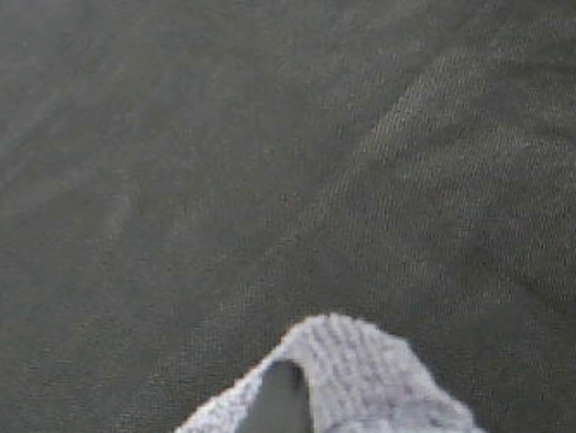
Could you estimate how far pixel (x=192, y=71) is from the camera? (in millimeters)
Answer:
832
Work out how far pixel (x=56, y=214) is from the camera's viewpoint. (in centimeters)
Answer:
82.0
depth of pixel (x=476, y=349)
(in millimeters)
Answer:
593
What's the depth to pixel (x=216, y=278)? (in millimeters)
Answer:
710
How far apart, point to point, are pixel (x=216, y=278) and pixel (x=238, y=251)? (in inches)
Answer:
1.2
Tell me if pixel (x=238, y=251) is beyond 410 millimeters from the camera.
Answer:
Yep
